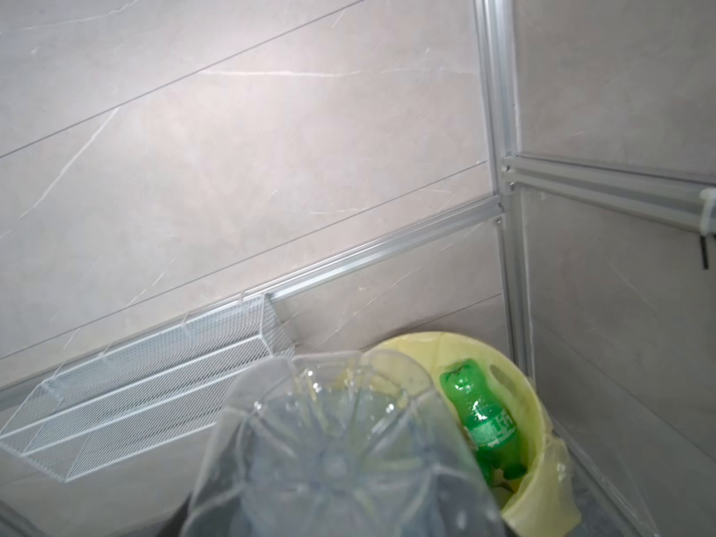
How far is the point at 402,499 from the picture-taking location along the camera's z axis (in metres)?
0.072

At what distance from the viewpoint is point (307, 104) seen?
42.4cm

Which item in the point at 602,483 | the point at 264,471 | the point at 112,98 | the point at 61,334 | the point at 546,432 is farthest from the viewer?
the point at 602,483

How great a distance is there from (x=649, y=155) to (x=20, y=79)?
71.5cm

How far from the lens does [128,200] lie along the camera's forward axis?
0.428m

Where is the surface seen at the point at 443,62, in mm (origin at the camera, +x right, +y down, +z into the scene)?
(121, -275, 439)

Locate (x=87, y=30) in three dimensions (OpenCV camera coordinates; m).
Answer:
(-0.333, -0.275, 0.348)

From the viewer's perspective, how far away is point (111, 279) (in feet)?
1.540

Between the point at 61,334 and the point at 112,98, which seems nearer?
the point at 112,98

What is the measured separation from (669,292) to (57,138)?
759 millimetres

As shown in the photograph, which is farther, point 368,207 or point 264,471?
point 368,207

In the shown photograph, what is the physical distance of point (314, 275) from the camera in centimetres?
51.7

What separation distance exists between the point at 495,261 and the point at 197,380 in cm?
55.0

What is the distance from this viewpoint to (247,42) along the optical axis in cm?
38.4

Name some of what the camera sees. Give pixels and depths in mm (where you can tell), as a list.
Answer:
- green bottle (484,424): 419 mm
- clear blue-labelled bottle (335,445)

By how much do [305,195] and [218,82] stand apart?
0.600ft

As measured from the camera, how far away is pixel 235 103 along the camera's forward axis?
0.407m

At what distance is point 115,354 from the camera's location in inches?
19.17
